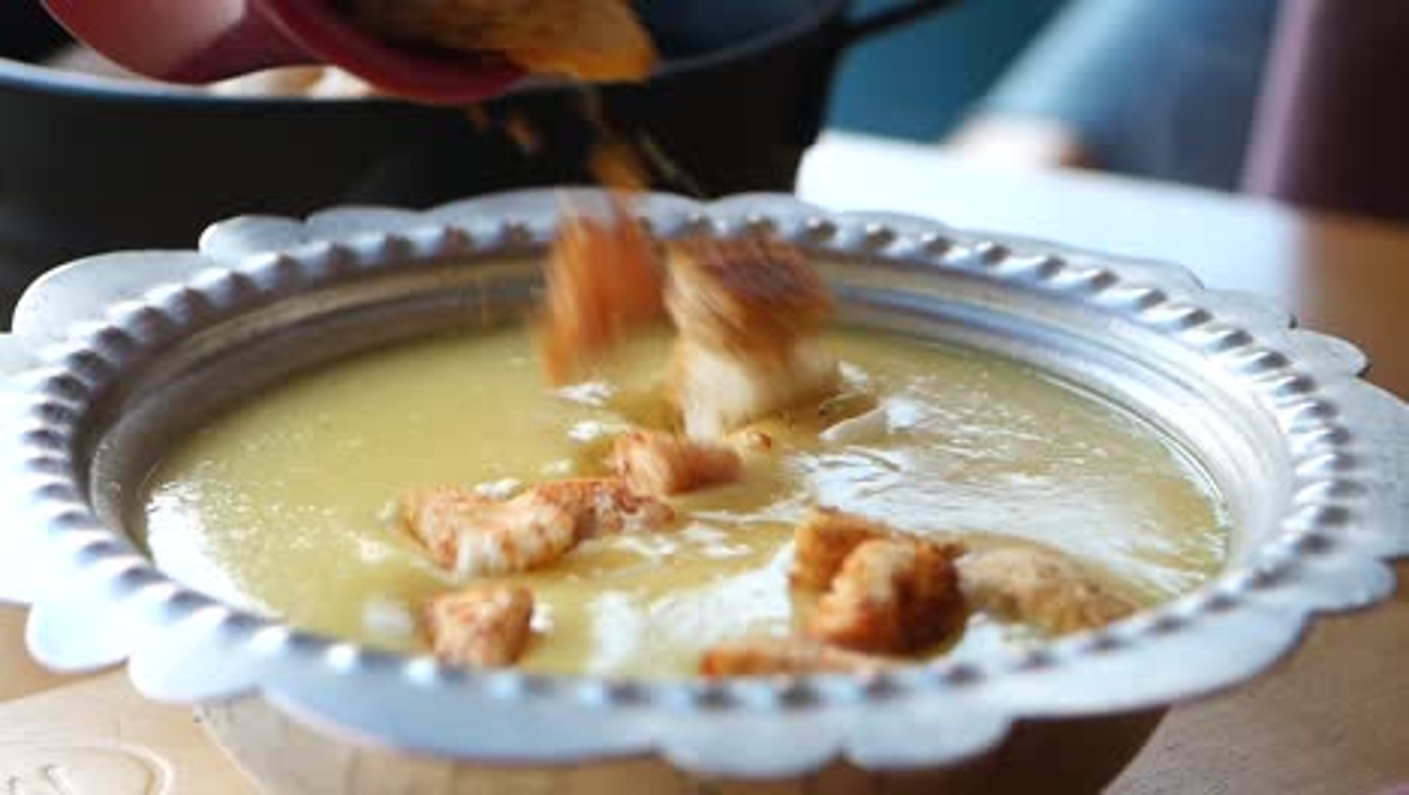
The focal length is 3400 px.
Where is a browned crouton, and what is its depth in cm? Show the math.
Position in the image: (525, 522)
Edge pixels: (410, 534), (672, 510)
Size in pixels = √((672 - 410)² + (534 - 510)²) = 263 px
Actual size ≈ 3.3 cm
Distance from the camera = focal length · actual size / size in pixels = 3400 · 3.3 / 263 = 42.7 cm
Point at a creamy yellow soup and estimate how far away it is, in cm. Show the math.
Position in the image: (727, 546)
Edge pixels: (149, 501), (1205, 483)
Size in pixels = √((1205 - 149)² + (501 - 483)²) = 1056 px
Actual size ≈ 14.4 cm
Distance from the camera = focal length · actual size / size in pixels = 3400 · 14.4 / 1056 = 46.4 cm
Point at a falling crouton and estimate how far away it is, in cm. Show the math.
Position in the image: (745, 332)
Edge pixels: (742, 239), (748, 423)
Size in pixels = √((748 - 742)² + (423 - 239)²) = 184 px
Actual size ≈ 2.5 cm
Distance from the camera = focal length · actual size / size in pixels = 3400 · 2.5 / 184 = 46.2 cm
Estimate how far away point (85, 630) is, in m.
0.381
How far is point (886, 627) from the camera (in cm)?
40.7
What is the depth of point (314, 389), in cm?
49.3
